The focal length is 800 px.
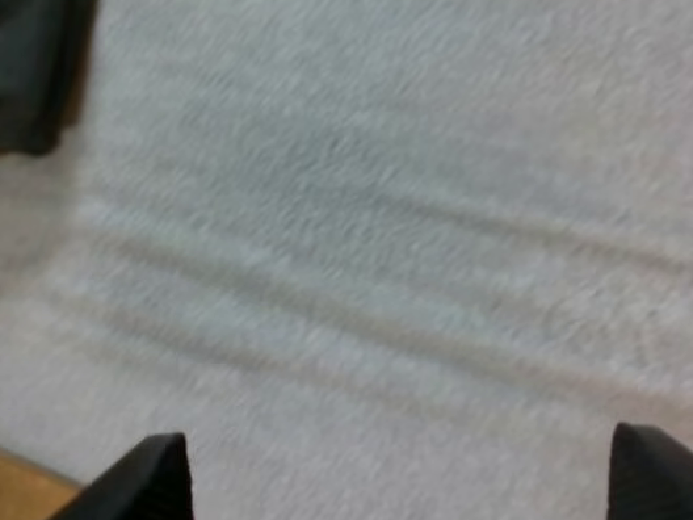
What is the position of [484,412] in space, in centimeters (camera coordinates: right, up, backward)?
(6.7, -7.4, -38.6)

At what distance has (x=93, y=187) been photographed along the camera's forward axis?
524mm

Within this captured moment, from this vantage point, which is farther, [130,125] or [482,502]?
[130,125]

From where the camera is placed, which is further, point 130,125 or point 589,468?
point 130,125

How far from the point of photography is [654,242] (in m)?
0.370

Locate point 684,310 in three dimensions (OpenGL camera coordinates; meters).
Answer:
(0.152, -0.023, -0.360)

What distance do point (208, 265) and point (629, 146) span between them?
0.800 feet

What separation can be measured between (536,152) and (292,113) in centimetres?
14.9

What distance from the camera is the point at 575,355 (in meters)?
0.375

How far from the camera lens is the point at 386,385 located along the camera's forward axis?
41.1 cm

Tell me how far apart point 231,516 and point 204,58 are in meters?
0.276

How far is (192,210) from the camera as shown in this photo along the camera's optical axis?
19.36 inches

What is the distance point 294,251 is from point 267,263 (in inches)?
0.74

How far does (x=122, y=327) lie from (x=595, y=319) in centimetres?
27.9

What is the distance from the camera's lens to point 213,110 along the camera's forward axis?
1.618ft

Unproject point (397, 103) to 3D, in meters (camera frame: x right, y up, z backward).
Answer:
(0.028, 0.086, -0.439)

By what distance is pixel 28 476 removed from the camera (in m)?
0.474

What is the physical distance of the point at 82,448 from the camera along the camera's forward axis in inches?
18.81

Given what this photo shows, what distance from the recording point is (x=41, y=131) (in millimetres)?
542

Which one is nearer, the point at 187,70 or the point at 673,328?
the point at 673,328

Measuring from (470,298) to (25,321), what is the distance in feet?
0.975
